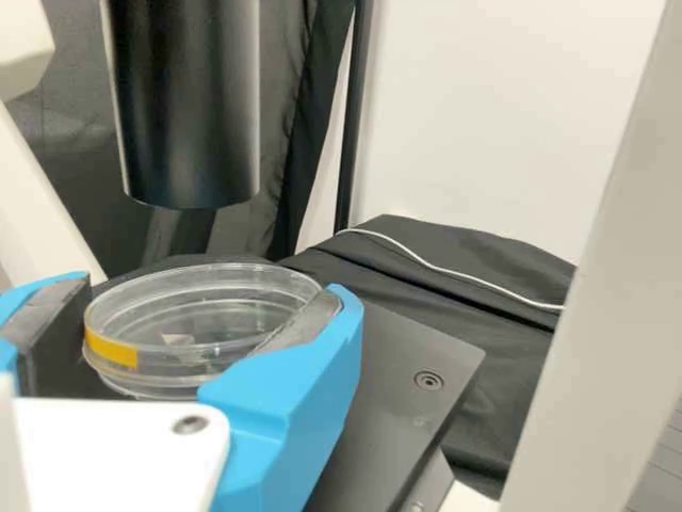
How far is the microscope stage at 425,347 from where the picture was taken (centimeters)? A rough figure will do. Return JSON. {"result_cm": 23}
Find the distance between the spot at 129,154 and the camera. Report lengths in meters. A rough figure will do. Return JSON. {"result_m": 0.14}
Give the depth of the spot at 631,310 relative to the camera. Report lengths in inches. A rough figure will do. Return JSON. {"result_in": 3}
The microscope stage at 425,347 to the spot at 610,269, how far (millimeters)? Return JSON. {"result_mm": 148}
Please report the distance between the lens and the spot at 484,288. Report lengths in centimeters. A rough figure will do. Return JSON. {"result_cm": 72}
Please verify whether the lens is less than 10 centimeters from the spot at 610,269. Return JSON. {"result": true}
